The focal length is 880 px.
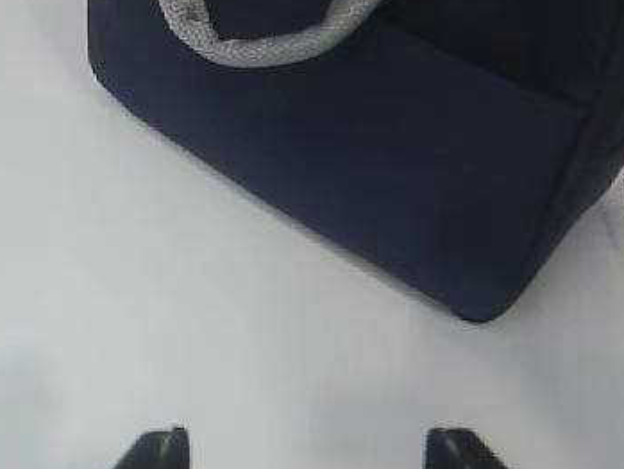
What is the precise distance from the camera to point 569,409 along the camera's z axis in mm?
323

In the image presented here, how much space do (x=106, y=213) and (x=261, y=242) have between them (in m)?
0.06

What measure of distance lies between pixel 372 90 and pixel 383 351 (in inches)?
3.87

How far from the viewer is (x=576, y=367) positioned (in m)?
0.33

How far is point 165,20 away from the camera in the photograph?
32.6 centimetres

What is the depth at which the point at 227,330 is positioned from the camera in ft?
1.07

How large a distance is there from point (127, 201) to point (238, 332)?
0.08 meters

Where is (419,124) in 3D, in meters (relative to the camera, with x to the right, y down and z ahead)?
(0.035, -0.036, 0.293)

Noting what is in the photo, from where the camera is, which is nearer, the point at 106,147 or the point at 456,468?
the point at 456,468

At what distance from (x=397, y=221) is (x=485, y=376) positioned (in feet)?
0.22

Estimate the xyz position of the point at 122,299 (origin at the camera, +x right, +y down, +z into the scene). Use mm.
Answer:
(-72, 25, 331)

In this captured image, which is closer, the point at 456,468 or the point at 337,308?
the point at 456,468

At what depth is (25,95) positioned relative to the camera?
0.39m

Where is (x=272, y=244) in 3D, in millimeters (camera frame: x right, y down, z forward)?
(-16, 4, 355)

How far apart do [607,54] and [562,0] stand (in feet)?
0.07

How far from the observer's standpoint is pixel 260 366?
12.59 inches

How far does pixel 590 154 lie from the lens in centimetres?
28.2

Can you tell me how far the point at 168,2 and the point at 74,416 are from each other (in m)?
0.14

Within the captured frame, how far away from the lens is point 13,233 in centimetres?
34.4

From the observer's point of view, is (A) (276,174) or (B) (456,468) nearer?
(B) (456,468)

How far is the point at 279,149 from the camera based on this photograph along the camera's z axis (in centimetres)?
33.6
